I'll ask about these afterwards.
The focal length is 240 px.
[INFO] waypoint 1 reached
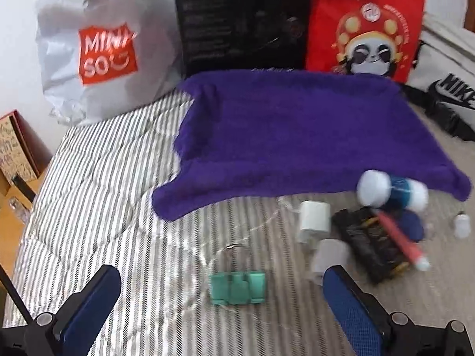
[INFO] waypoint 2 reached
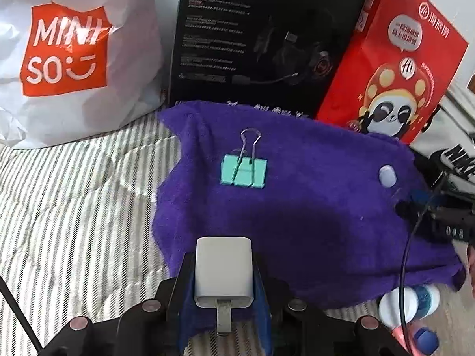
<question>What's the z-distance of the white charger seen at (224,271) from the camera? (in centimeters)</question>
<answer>approximately 10.0 cm</answer>
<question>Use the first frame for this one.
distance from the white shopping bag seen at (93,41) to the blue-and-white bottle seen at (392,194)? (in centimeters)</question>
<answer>approximately 39.6 cm</answer>
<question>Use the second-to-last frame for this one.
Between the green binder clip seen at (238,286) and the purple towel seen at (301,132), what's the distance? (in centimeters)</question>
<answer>approximately 20.7 cm</answer>
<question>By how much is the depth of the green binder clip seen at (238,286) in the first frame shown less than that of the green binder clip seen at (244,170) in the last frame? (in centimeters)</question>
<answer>5.0 cm</answer>
